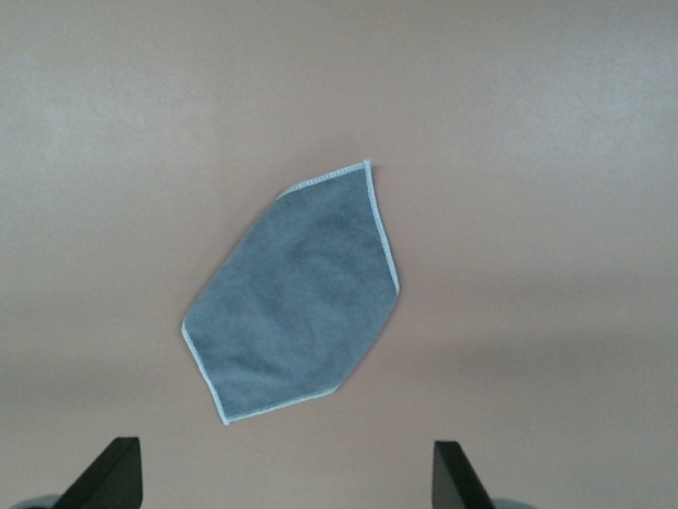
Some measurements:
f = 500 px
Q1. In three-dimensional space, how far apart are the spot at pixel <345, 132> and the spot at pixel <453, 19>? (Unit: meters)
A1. 0.156 meters.

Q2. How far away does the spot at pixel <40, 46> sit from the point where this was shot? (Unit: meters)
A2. 0.501 meters.

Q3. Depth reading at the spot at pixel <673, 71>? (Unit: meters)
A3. 0.526 meters.

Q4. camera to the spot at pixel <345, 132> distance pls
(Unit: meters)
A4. 0.525 meters.

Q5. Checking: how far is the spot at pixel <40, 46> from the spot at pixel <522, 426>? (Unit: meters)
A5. 0.665 meters.

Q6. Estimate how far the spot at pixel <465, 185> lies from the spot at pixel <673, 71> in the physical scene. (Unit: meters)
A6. 0.242 meters.

